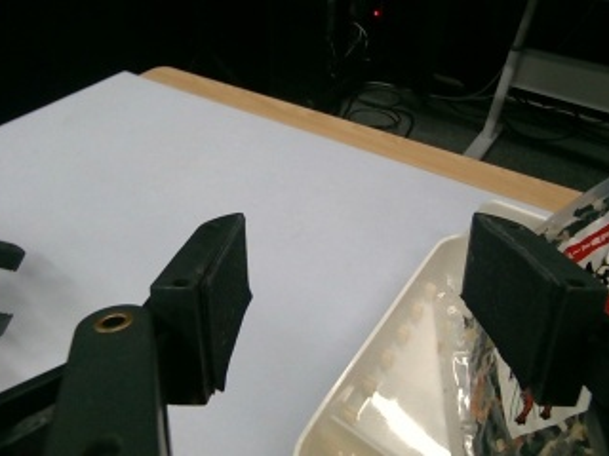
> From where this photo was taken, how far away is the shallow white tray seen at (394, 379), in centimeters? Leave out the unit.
29.7
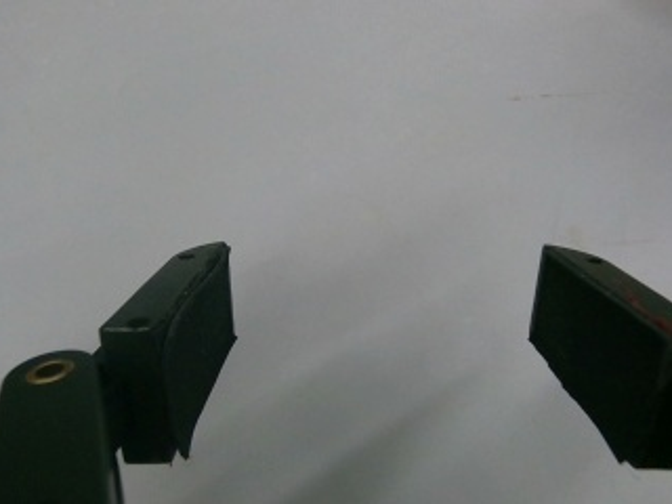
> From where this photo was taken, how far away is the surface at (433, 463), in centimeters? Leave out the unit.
12.1
